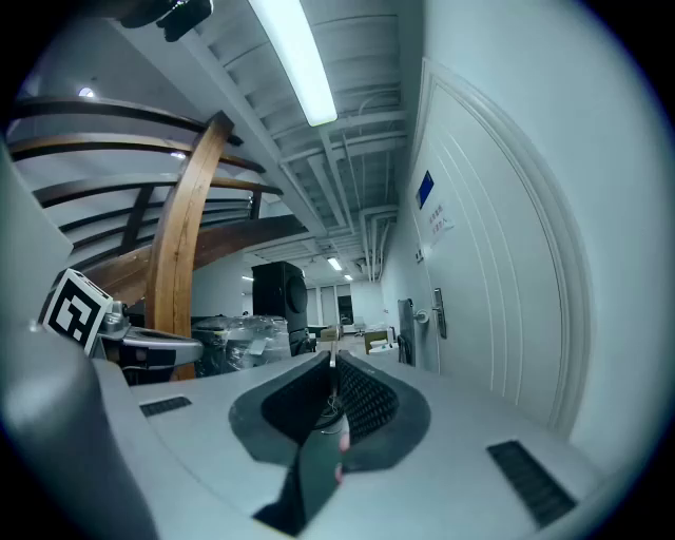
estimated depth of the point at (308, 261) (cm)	389.3
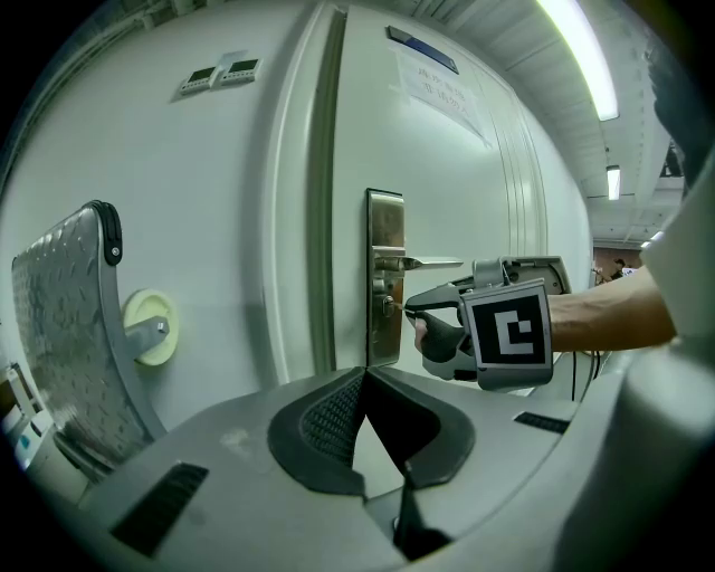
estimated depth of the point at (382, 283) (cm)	28.3
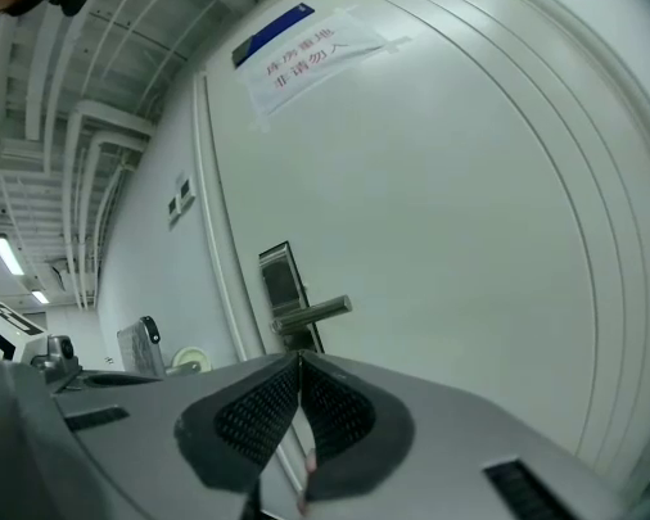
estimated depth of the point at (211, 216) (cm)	45.0
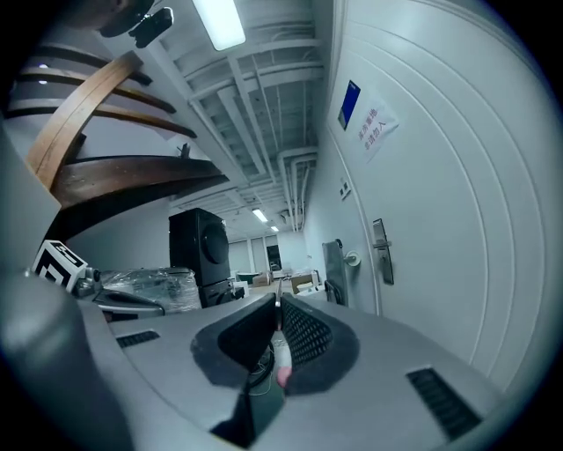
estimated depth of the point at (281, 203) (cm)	336.5
